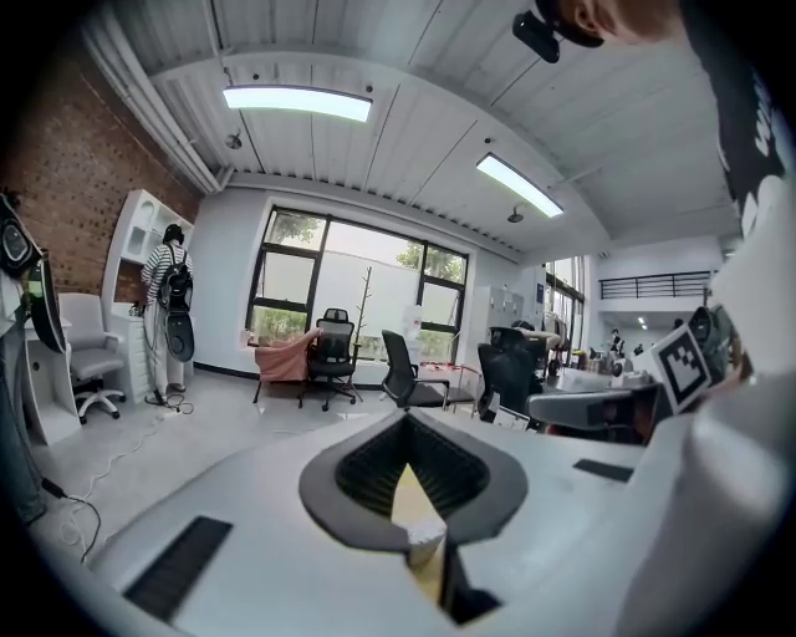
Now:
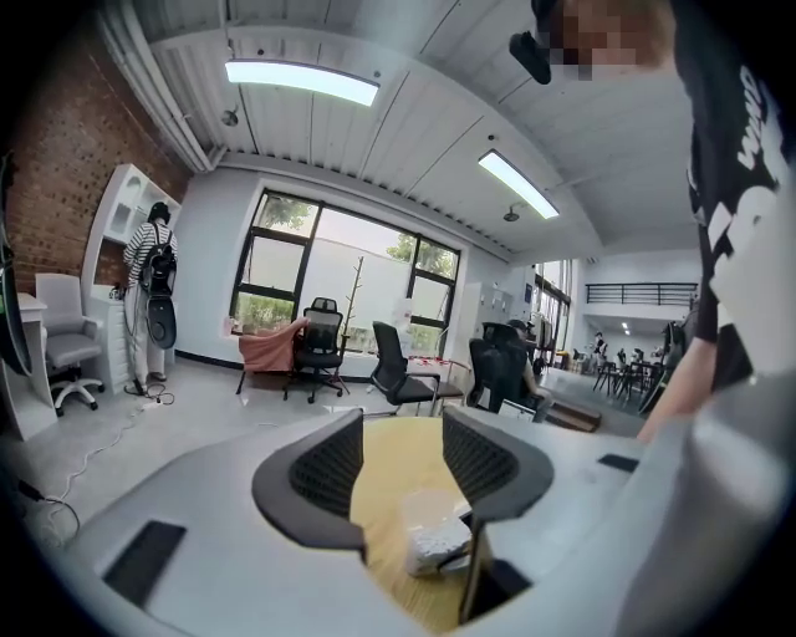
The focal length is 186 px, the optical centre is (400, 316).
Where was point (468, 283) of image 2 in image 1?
[477, 286]
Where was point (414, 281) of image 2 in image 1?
[424, 288]
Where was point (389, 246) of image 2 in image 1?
[399, 254]
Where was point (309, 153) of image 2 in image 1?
[313, 170]
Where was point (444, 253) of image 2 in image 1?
[453, 257]
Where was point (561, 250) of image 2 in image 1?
[569, 247]
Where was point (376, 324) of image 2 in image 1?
[384, 332]
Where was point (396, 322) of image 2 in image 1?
[406, 330]
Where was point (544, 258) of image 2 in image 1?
[553, 256]
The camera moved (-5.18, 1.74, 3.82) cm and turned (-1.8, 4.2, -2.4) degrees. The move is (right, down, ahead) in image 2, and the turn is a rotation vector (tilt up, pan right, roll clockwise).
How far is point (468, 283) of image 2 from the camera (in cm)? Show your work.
In image 1: (477, 286)
Lens distortion: small
Corrected for the turn = (477, 286) rotated by (1.8, -4.2, 2.4) degrees = (463, 284)
Disparity in x = 463 - 468 = -5 px, too small to triangulate
Depth ≈ 338.5 cm
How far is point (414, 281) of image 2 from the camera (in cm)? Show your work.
In image 1: (424, 288)
Lens distortion: small
Corrected for the turn = (424, 288) rotated by (1.8, -4.2, 2.4) degrees = (412, 283)
Disparity in x = 412 - 414 = -2 px, too small to triangulate
Depth ≈ 325.1 cm
